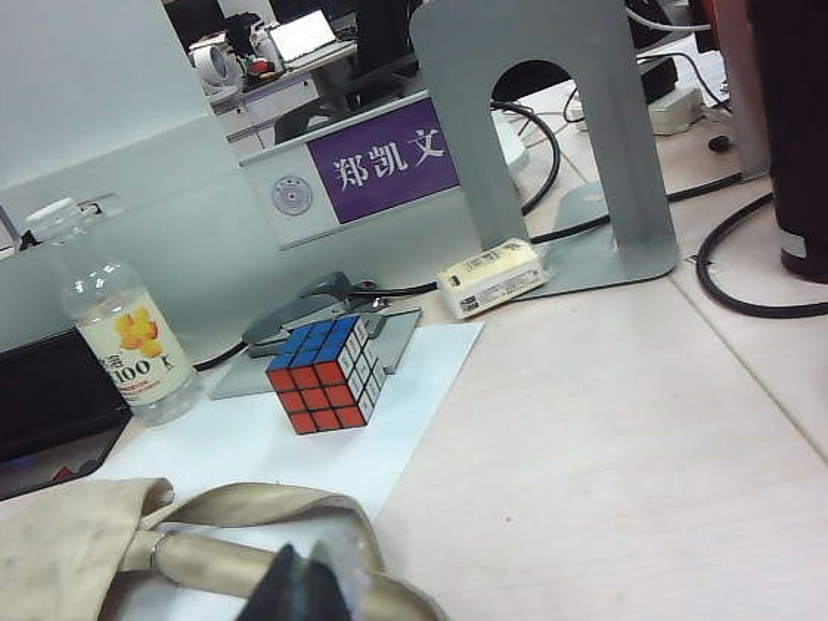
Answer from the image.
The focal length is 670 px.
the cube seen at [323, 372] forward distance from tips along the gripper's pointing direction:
29.4 centimetres
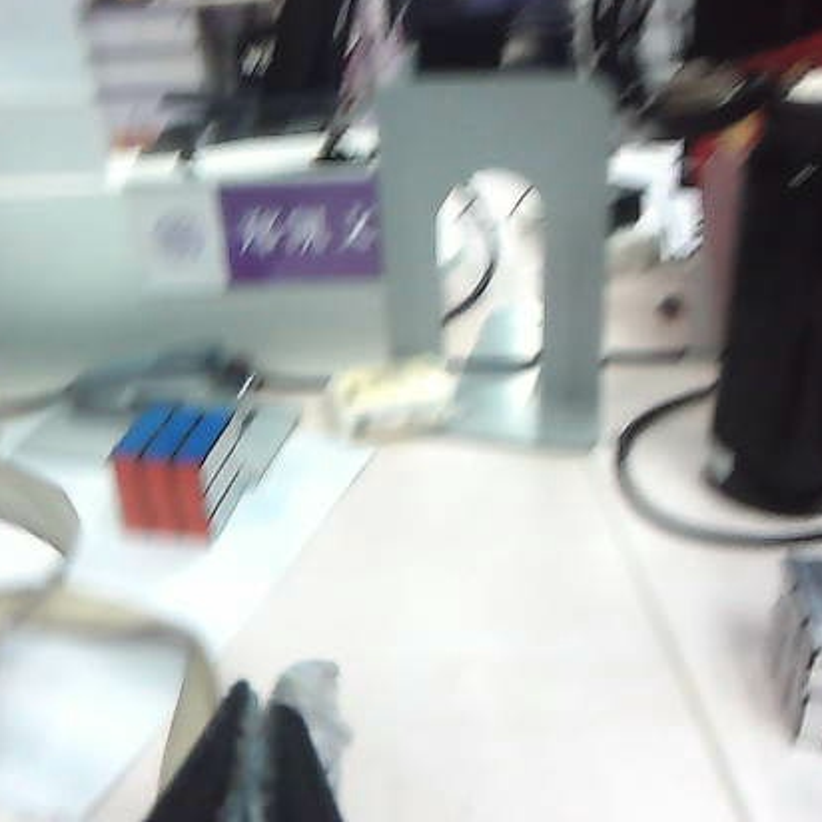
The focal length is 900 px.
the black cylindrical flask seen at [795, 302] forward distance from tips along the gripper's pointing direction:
35.3 centimetres
